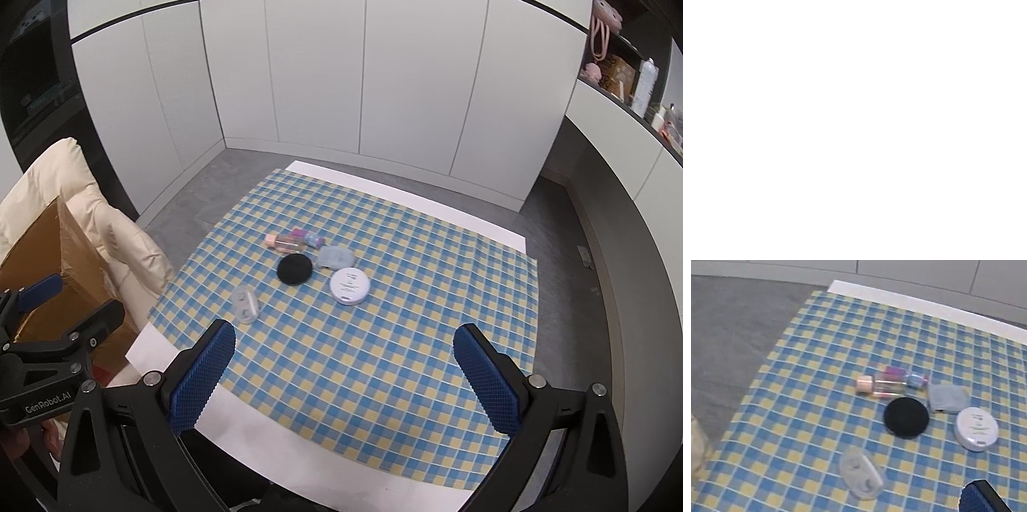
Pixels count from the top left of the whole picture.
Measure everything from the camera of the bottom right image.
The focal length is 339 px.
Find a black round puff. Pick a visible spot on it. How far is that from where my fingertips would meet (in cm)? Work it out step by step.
Where the fingertips would meet: at (815, 475), depth ≈ 13.1 cm
Black round puff: at (905, 417), depth ≈ 37.5 cm
Ahead = object depth - fingertip depth = 37.5 - 13.1 = 24.4 cm
Right of the fingertips ≈ 10.3 cm
Down from the fingertips ≈ -0.1 cm
Straight-line distance = √(ahead² + right² + down²) = √(24.4² + 10.3² + (-0.1)²) = 26.5 cm
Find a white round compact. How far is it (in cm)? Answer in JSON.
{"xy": [975, 428], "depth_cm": 35.4}
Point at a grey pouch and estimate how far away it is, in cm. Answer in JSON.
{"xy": [947, 397], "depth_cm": 38.4}
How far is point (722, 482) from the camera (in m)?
0.327
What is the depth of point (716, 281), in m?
1.405
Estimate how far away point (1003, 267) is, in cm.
105.6
